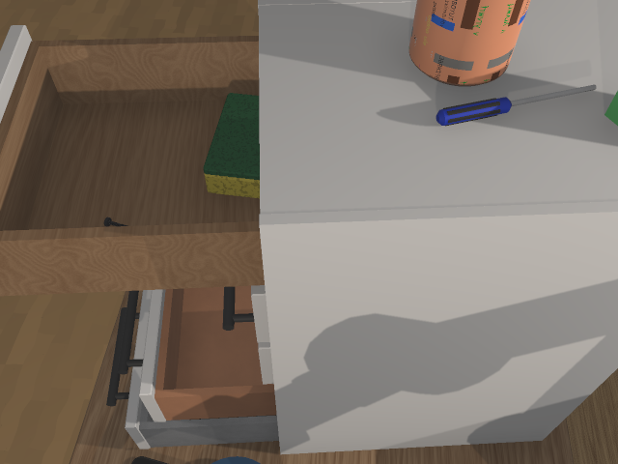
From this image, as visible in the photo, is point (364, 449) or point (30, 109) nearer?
point (30, 109)

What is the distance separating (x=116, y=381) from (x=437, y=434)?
384 millimetres

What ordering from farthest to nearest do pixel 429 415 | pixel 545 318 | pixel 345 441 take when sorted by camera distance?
pixel 345 441 > pixel 429 415 > pixel 545 318

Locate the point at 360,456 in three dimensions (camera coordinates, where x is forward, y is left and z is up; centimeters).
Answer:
(70.6, -6.2, -27.0)

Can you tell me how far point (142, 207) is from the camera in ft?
1.51

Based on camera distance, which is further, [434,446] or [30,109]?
[434,446]

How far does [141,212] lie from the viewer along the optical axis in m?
0.46

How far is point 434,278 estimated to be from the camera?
40.3cm

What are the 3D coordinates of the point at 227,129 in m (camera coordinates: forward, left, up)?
(0.474, 0.066, 0.083)

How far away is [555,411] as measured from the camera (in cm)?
63.6

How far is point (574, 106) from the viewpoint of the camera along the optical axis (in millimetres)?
409

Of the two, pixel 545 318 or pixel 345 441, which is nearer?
pixel 545 318

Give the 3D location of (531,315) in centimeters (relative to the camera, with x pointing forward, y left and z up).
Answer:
(45.4, -17.2, -6.5)

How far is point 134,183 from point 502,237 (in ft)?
0.94

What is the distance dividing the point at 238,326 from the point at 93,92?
312mm

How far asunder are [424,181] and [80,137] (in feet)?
1.01

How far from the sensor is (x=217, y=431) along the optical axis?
2.197 feet

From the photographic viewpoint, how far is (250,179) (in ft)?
1.48

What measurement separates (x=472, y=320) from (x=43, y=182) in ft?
1.18

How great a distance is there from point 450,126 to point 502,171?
0.05 m

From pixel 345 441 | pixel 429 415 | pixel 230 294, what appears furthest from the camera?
pixel 345 441

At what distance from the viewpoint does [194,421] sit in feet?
2.15

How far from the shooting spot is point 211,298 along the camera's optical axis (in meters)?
0.72
